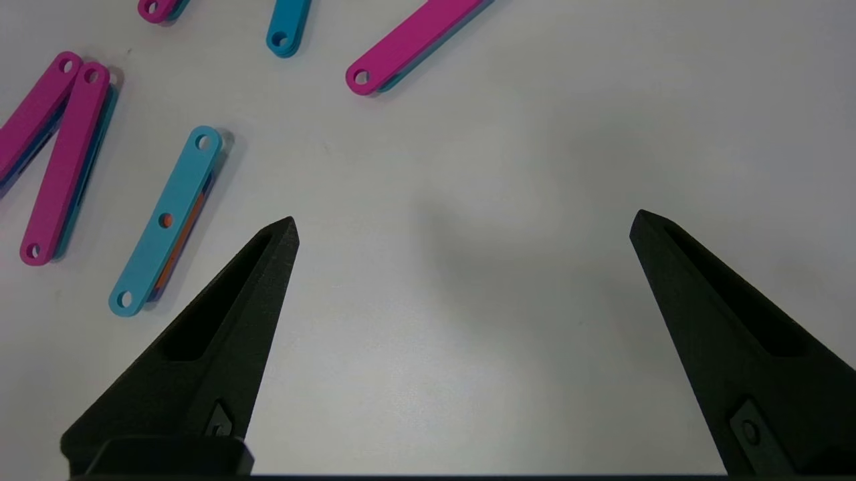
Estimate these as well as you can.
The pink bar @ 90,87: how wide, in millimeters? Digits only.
21
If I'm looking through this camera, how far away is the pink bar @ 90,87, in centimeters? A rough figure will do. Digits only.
26
